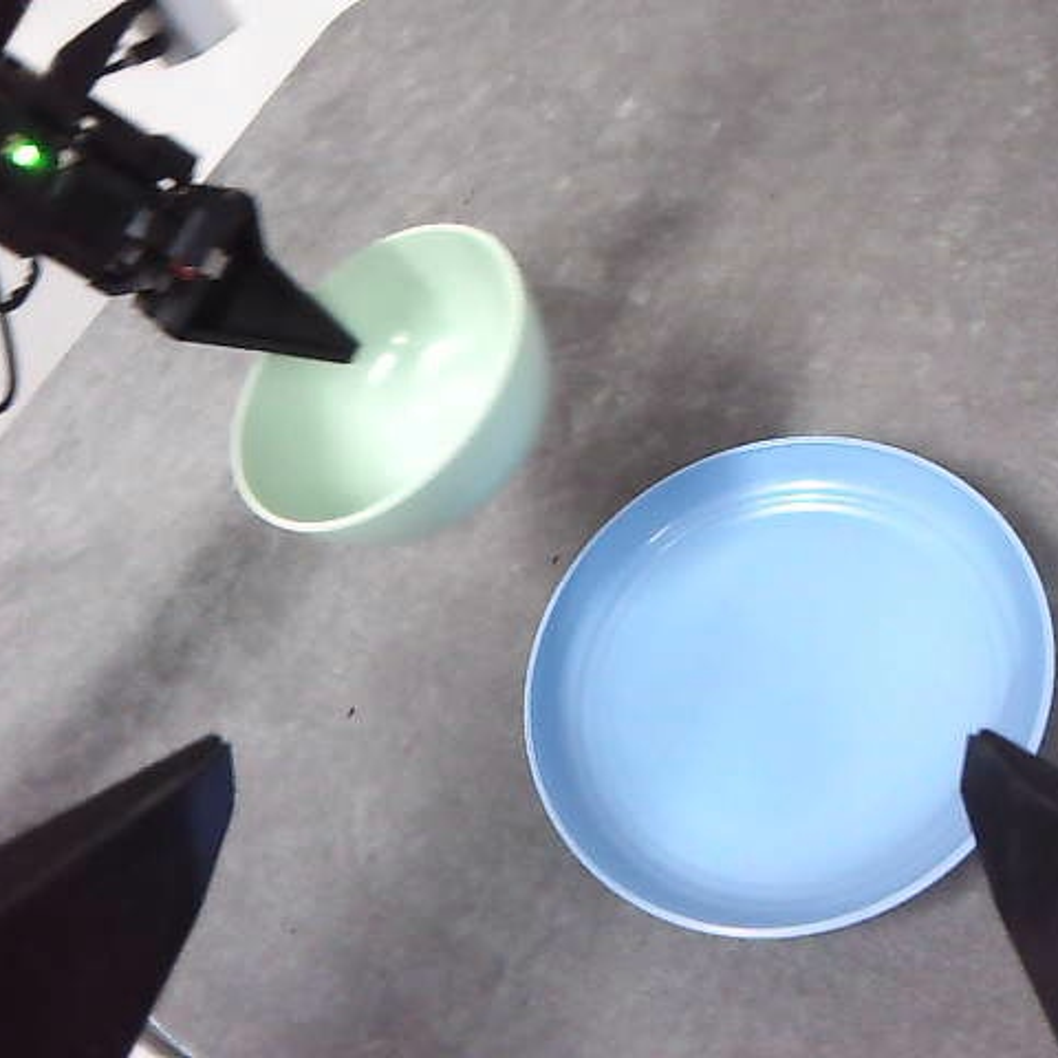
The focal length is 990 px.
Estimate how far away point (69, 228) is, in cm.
35.0
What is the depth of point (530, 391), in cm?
36.0
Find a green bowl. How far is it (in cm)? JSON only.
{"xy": [382, 446], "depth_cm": 43.0}
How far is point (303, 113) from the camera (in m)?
0.862
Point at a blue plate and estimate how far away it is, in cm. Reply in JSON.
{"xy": [772, 655], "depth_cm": 38.8}
